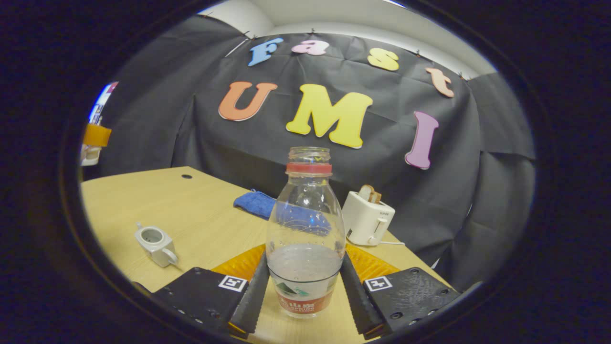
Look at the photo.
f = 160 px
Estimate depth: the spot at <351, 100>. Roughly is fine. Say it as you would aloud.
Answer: sixty-five centimetres
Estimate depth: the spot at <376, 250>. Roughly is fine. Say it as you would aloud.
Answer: forty-five centimetres
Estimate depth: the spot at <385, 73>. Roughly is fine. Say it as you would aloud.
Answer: sixty centimetres
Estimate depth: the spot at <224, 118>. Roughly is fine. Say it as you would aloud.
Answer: seventy-eight centimetres
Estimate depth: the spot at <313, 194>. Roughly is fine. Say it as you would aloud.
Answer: ten centimetres
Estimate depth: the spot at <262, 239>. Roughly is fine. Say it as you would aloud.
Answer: thirty-four centimetres
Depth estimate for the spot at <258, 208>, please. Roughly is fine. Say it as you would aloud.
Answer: forty-seven centimetres
